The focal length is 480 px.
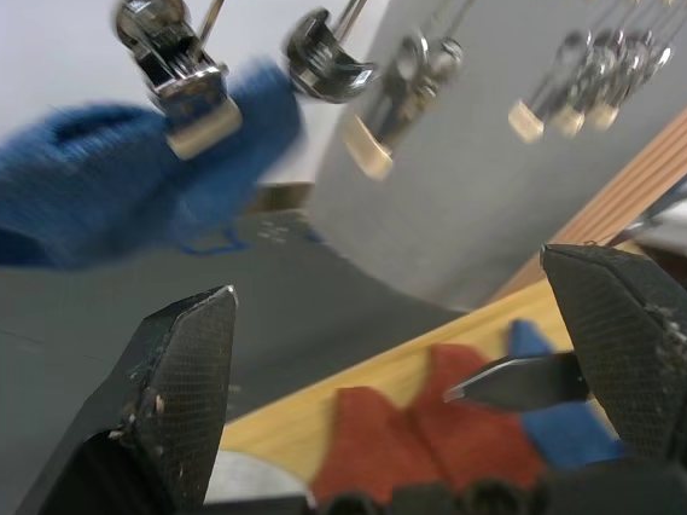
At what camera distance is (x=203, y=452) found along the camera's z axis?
3.13 inches

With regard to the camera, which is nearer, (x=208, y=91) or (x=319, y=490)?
(x=208, y=91)

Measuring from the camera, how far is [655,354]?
0.068 meters

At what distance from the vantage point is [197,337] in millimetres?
85

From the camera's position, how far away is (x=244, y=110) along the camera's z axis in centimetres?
16.2

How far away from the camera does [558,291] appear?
4.06 inches

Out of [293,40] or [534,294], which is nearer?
[293,40]

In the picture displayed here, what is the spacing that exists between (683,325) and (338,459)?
0.819 feet

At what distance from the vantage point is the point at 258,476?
257 mm

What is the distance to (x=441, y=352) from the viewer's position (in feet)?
1.201

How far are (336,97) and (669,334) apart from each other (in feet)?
0.426

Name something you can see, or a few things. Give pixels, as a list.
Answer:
- clip (179,71)

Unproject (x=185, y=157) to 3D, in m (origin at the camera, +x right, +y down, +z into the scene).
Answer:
(-0.052, -0.033, 0.158)

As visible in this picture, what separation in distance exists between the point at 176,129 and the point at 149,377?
109 millimetres

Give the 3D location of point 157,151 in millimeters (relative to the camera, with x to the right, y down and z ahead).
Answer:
(-61, -35, 158)

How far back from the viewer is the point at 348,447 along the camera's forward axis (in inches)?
11.48

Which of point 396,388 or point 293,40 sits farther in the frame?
point 396,388

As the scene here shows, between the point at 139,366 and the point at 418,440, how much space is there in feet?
0.901
